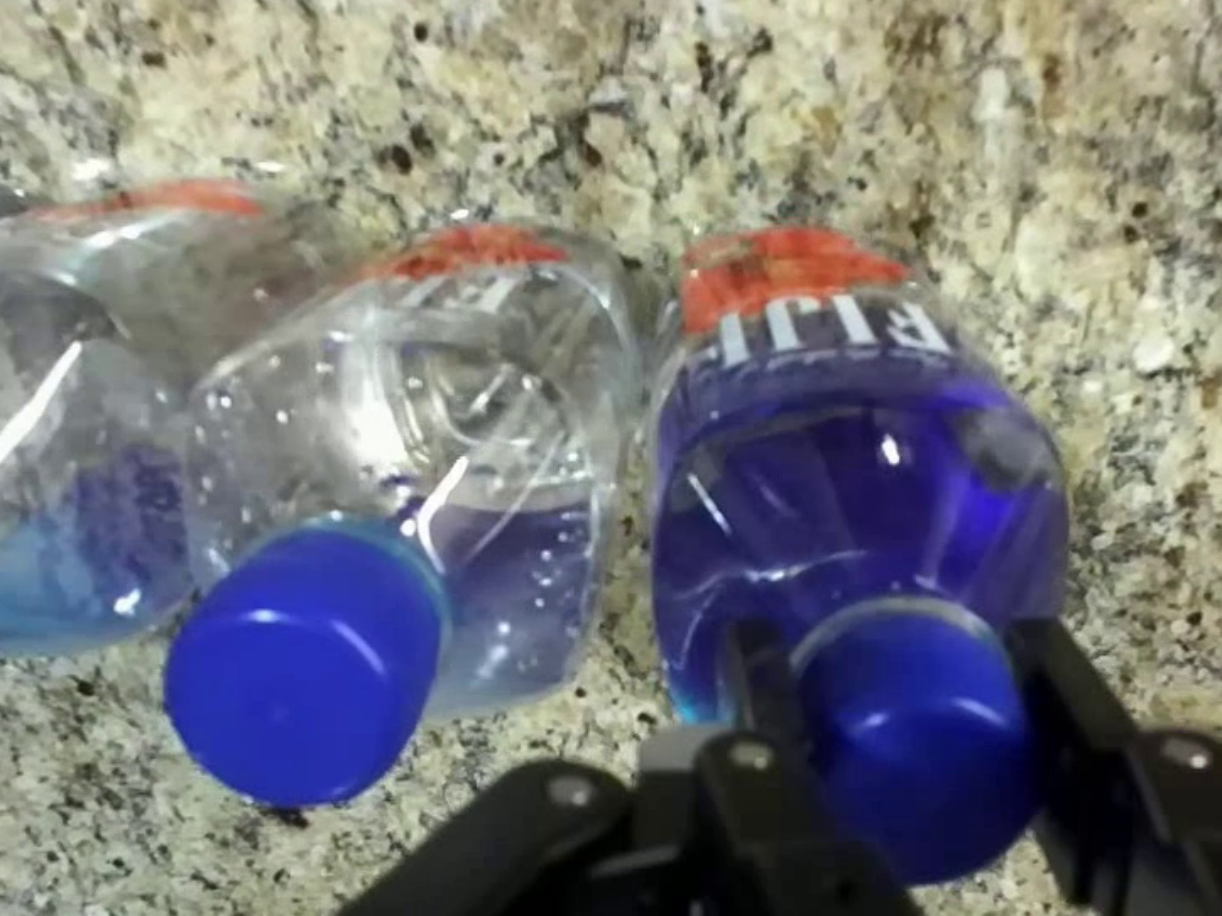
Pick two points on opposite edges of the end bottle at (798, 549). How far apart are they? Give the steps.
Physical span: about 6.3 cm
Edge pixels: (650, 533), (1065, 579)
Span in pixels = sqrt((1065 - 650)^2 + (579 - 533)^2) = 418 px
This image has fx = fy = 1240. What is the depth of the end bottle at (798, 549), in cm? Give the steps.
Distance = focal length * physical span / span in pixels = 1240 * 6.3 / 418 = 18.7 cm
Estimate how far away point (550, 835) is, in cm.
11.6
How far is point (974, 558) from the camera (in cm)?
17.3
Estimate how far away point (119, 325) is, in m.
0.184
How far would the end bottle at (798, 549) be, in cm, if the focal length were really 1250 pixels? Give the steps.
Distance = focal length * physical span / span in pixels = 1250 * 6.3 / 418 = 18.8 cm
